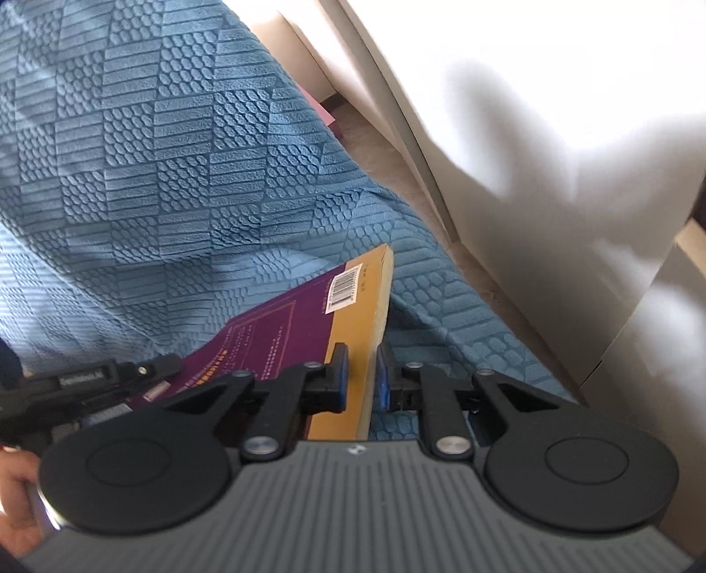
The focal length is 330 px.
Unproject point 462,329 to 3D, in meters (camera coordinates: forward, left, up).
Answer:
(0.197, -0.066, -0.034)

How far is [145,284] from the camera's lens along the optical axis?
0.345 m

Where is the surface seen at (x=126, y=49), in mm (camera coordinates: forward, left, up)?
(190, 218, 211)

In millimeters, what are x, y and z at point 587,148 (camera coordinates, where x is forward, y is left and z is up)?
(114, -105, 58)

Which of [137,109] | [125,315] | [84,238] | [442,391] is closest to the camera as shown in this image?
[442,391]

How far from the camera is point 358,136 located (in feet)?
3.769

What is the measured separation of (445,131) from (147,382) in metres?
0.345

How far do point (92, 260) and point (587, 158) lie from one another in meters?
0.464

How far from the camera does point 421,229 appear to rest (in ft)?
0.980

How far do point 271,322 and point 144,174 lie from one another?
0.215 meters

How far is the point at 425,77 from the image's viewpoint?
0.226m

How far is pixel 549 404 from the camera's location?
0.222 ft

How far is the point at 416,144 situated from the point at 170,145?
302 millimetres

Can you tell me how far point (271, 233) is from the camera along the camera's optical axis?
34.5 cm

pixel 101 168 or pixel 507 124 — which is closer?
pixel 507 124

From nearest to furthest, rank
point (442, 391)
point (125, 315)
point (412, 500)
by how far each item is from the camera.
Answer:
point (412, 500)
point (442, 391)
point (125, 315)

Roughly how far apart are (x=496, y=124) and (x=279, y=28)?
1444 millimetres

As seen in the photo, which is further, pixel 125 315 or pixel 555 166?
pixel 125 315

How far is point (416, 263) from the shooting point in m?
0.247

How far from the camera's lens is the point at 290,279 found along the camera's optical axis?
0.304 meters

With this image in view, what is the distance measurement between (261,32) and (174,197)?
1294 mm

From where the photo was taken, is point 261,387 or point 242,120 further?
point 242,120

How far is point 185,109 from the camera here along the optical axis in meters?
0.252
